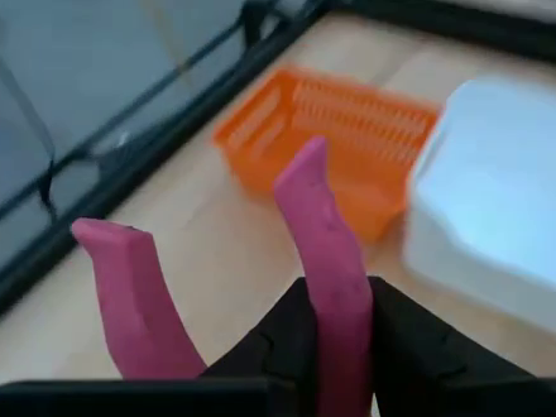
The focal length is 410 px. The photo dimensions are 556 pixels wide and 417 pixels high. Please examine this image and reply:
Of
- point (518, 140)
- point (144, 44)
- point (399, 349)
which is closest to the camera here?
point (399, 349)

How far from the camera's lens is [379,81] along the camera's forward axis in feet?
1.400

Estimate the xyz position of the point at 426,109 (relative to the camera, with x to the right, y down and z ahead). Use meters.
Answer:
(0.114, -0.076, 0.310)

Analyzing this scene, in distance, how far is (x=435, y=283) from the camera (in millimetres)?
277

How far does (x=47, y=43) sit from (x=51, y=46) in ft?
0.145

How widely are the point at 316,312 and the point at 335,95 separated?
0.952ft

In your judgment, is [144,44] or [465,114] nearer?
[465,114]

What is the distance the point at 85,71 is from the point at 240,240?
6.877 feet

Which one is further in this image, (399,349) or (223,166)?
(223,166)

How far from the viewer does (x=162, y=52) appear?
2130 mm

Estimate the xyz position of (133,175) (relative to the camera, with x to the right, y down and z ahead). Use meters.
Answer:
(-0.121, -0.028, 0.351)

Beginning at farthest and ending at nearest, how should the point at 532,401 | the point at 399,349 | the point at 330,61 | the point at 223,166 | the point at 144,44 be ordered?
the point at 144,44 > the point at 330,61 > the point at 223,166 > the point at 399,349 > the point at 532,401

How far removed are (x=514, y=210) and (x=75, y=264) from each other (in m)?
0.338

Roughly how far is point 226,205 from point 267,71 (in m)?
0.188

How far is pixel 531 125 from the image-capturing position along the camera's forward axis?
0.954ft

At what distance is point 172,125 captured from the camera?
1.256 feet

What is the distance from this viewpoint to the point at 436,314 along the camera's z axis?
0.866 ft

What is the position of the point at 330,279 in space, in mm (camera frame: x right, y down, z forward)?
(11, 15, 84)

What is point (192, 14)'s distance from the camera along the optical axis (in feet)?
7.828

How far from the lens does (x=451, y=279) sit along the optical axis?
0.263 metres

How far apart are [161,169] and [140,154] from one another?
21 millimetres

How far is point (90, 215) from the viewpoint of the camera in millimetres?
327

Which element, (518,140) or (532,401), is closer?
(532,401)
